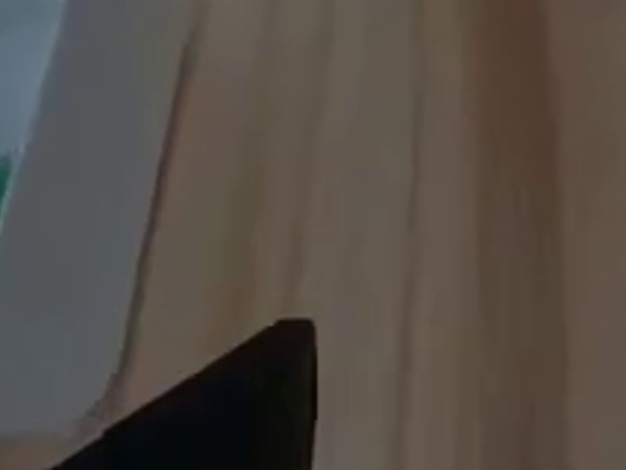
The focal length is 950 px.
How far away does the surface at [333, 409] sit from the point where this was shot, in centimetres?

Maybe 29.8 cm.

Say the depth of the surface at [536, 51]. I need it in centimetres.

Around 34.0 cm.

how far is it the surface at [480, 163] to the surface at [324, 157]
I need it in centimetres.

About 5.8 cm.

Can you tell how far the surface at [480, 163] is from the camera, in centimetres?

About 32.4 cm from the camera.

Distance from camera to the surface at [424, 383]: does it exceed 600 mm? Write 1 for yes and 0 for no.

0

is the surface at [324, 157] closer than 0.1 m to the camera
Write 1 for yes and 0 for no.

0

